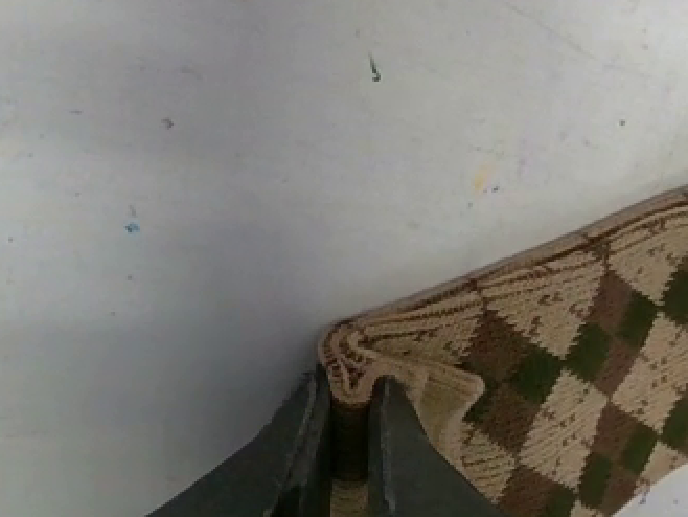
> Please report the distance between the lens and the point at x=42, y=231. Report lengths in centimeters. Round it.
13 centimeters
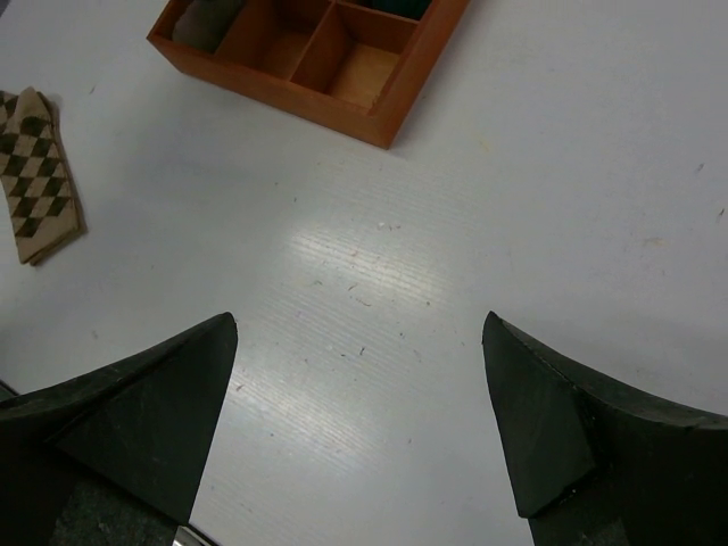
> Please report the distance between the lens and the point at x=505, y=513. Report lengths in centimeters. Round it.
30 centimeters
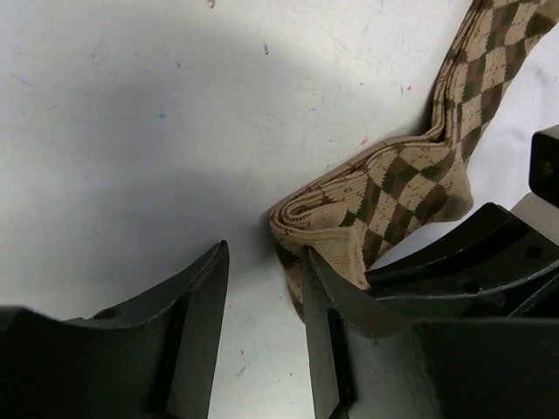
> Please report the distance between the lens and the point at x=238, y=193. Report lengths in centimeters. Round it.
15 centimeters
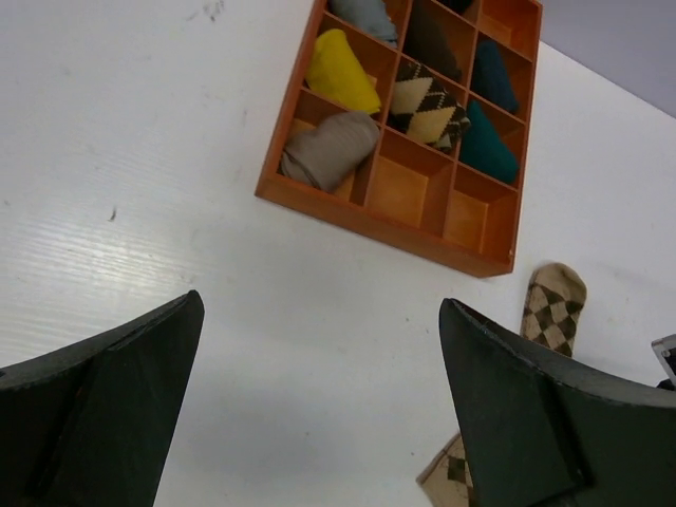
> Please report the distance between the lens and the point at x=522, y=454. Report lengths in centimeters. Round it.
8 centimeters
